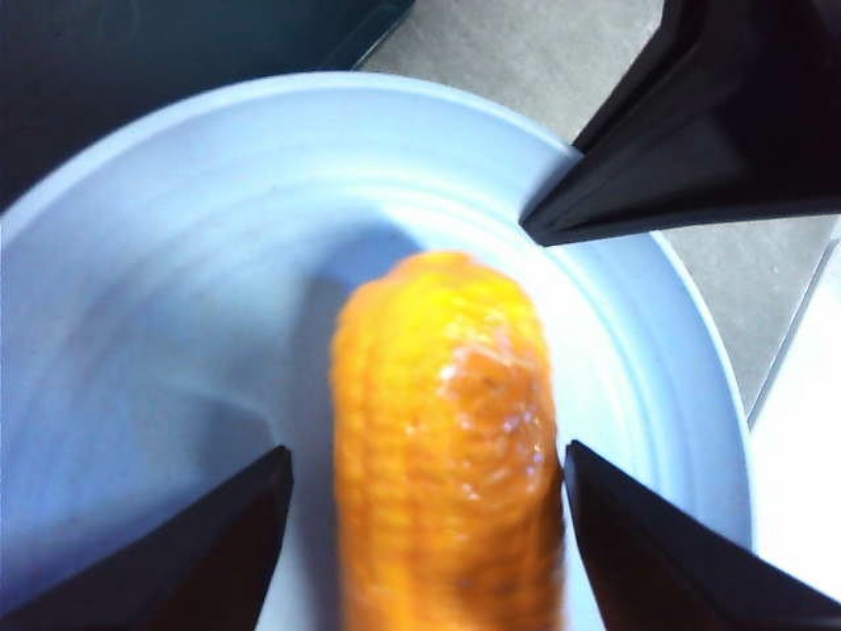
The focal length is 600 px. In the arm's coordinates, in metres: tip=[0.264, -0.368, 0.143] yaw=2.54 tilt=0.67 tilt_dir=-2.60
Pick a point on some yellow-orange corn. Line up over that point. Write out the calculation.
Yellow-orange corn: at (447, 435)
Spot straight below the gripper: (435, 459)
Error right in the image ≈ -0.003 m
Error up in the image ≈ 0.004 m
Image right, in the arm's axes = (cos(yaw), sin(yaw)) = (cos(2.54), sin(2.54)) = (-0.824, 0.566)
Image up, in the arm's axes = (-sin(yaw), cos(yaw)) = (-0.566, -0.824)
Move = error right · image right + error up · image up = -0.003 · (-0.824, 0.566) + 0.004 · (-0.566, -0.824) = (0.000, -0.005) m
New position = tip + move = (0.264, -0.368) + (0.000, -0.005) = (0.264, -0.373) m
Length of the move = √(0.000² + (-0.005)²) = 0.005 m
Lined up before the move (within 0.02 m)? 0.005 < 0.02, so yes
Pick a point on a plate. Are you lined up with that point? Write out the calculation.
Plate: at (159, 263)
Spot straight below the gripper: (435, 459)
Error right in the image ≈ -0.056 m
Error up in the image ≈ 0.039 m
Image right, in the arm's axes = (cos(yaw), sin(yaw)) = (cos(2.54), sin(2.54)) = (-0.824, 0.566)
Image up, in the arm's axes = (-sin(yaw), cos(yaw)) = (-0.566, -0.824)
Move = error right · image right + error up · image up = -0.056 · (-0.824, 0.566) + 0.039 · (-0.566, -0.824) = (0.024, -0.064) m
New position = tip + move = (0.264, -0.368) + (0.024, -0.064) = (0.288, -0.432) m
Length of the move = √(0.024² + (-0.064)²) = 0.068 m
Lined up (within 0.02 m)? 0.068 ≥ 0.02, so no
